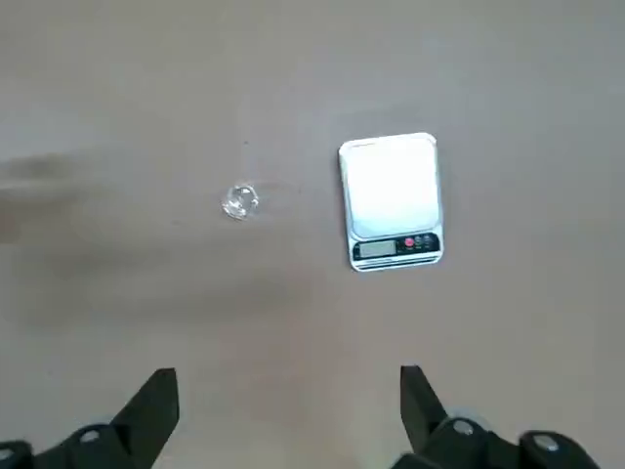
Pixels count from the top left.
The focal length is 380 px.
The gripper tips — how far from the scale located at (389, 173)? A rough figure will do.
~18 inches
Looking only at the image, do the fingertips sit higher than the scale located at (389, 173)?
no
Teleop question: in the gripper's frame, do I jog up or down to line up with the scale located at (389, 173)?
up
